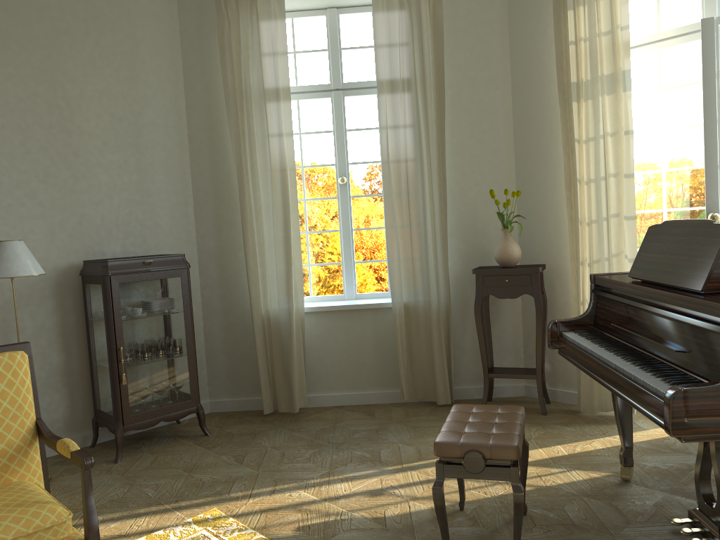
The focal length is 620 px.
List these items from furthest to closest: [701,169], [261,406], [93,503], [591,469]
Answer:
[261,406] > [701,169] > [591,469] > [93,503]

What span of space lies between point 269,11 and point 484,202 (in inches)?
90.2

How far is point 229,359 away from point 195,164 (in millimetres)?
1667

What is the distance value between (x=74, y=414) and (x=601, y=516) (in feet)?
11.9

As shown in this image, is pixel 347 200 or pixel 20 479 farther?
pixel 347 200

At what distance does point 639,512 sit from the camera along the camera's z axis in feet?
10.1

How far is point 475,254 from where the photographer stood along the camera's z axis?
17.0ft

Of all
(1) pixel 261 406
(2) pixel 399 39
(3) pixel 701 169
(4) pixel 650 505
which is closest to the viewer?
(4) pixel 650 505

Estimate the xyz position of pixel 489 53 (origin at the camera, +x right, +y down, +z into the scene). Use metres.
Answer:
(1.05, -1.76, 5.07)

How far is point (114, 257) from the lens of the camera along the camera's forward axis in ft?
15.7

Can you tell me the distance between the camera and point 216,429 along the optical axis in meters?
4.86

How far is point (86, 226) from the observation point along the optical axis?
15.2 feet

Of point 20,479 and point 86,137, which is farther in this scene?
point 86,137

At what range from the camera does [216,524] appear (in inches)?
127

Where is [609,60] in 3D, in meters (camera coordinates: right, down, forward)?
(1.72, -1.44, 4.29)

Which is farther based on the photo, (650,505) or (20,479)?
(650,505)

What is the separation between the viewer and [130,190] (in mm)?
4871

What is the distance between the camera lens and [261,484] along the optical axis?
3.73 meters

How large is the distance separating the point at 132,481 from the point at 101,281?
4.36 feet

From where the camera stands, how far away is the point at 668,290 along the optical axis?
258cm

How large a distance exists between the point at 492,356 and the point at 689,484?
6.21 feet

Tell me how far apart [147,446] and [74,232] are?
1.66 meters

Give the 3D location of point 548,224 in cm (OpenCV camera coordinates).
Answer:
(149, -36, 495)
